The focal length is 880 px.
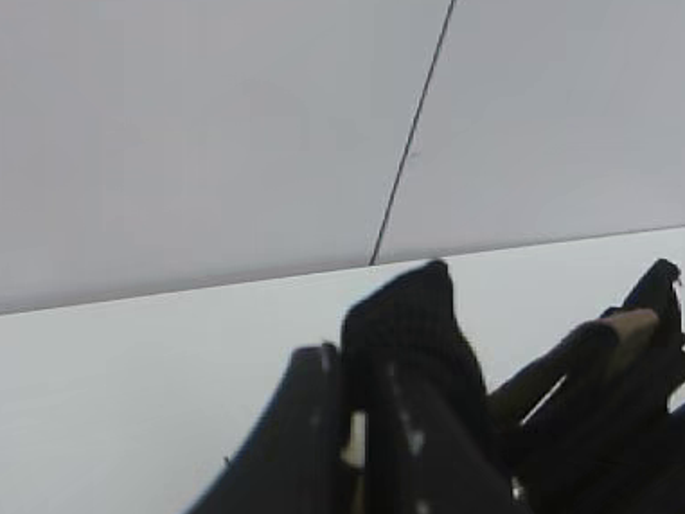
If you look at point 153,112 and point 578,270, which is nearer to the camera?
point 153,112

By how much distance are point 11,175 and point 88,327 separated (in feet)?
0.33

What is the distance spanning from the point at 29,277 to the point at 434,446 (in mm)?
482

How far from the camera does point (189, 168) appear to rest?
0.54 metres

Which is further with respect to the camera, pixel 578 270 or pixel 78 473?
pixel 578 270

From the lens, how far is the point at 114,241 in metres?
0.55

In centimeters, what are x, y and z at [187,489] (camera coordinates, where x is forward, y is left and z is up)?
(44.4, 7.5, -11.3)

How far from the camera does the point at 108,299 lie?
568 mm

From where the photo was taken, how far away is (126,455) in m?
0.45

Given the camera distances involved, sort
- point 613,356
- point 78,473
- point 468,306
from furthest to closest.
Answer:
point 468,306
point 78,473
point 613,356

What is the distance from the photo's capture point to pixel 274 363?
1.757 feet

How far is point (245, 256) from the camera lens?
0.60 m

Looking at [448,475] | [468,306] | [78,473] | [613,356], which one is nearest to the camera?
[448,475]

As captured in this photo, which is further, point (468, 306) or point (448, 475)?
point (468, 306)

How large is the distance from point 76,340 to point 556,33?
1.264 feet

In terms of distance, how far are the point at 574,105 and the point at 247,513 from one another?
63.8 centimetres

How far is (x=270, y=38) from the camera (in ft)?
1.69

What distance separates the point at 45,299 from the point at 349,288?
20.1cm

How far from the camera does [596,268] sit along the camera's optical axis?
0.71 m

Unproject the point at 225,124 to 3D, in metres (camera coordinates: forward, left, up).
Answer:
(0.536, 0.072, 0.081)

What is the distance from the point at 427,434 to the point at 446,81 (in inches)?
20.81

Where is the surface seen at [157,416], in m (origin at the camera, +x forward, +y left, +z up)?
(0.480, 0.099, -0.084)

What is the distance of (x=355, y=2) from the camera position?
0.53 meters
